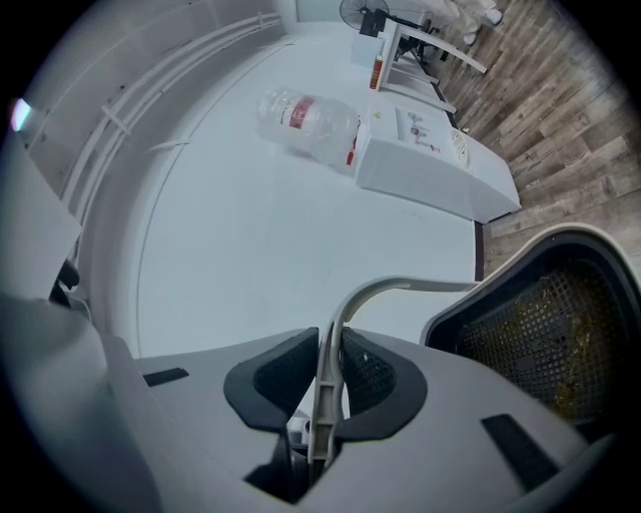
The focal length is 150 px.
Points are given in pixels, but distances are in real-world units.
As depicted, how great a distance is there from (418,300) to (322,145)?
0.793m

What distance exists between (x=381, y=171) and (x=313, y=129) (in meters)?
0.323

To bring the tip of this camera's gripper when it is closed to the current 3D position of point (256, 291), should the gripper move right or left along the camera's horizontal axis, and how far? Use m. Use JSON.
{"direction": "left", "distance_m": 0.280}

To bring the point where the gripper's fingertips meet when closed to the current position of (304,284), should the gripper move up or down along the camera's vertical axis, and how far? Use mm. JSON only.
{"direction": "down", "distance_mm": 78}

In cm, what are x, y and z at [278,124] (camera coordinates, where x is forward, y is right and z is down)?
(52.7, -19.0, -55.8)

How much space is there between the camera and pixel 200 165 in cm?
72.0

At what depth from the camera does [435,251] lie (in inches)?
25.71

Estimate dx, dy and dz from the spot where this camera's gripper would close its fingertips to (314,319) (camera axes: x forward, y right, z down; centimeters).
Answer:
(49.6, -2.5, 22.4)

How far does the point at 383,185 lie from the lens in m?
0.633

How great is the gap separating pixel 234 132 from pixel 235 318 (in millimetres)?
1116

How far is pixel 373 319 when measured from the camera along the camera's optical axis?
571 millimetres

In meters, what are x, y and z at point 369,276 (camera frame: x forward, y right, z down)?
(0.634, 0.200, 0.099)

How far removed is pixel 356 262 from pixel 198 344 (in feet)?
2.870

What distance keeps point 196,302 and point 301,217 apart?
0.664 m

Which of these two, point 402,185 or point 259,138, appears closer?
point 402,185

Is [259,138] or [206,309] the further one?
[259,138]

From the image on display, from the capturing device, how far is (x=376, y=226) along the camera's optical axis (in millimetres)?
667

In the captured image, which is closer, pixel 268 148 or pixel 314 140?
pixel 314 140

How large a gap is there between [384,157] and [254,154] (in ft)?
2.255

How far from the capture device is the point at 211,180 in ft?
2.305

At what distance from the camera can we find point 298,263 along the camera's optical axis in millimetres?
641

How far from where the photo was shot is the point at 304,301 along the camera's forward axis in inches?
24.23

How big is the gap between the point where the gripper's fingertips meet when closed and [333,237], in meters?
0.568

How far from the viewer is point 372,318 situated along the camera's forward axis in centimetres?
57.2

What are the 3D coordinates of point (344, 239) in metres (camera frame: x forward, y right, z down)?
(0.658, 0.094, -0.058)
